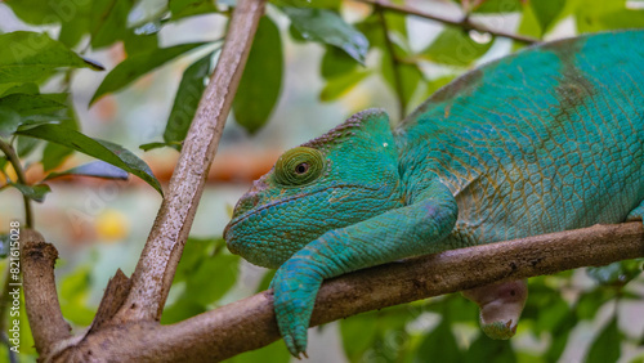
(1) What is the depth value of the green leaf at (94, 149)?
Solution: 39.7 cm
